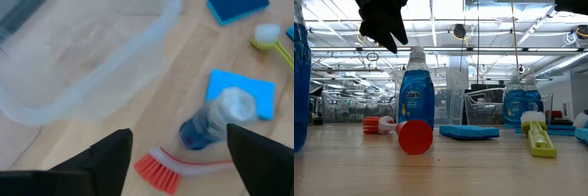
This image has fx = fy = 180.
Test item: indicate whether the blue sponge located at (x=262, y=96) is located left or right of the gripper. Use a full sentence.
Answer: Relative to the end effector, the blue sponge located at (x=262, y=96) falls on the right.
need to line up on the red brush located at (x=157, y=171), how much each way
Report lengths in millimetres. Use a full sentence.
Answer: Depth aside, aligning with the red brush located at (x=157, y=171) needs a move of 16 millimeters left and 120 millimeters down.
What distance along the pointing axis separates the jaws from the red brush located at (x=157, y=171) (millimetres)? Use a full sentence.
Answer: In the pointing direction, the distance still to close between the jaws and the red brush located at (x=157, y=171) is 98 millimeters.
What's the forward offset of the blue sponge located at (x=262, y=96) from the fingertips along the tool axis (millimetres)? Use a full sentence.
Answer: In the gripper's forward direction, the gap from the tips to the blue sponge located at (x=262, y=96) measures 167 millimeters.
